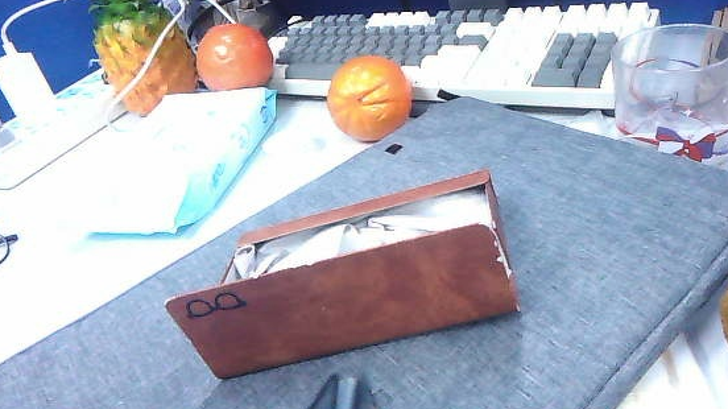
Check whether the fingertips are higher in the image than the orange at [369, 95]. No.
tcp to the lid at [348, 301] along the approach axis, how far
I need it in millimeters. Around 141 millimeters to go.
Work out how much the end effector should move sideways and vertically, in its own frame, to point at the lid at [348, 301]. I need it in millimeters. It's 19 millimeters left and 126 millimeters down in the gripper's frame.
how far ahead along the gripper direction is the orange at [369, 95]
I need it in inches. 15.9 inches or so.
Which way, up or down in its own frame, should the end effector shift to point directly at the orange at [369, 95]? Move down.
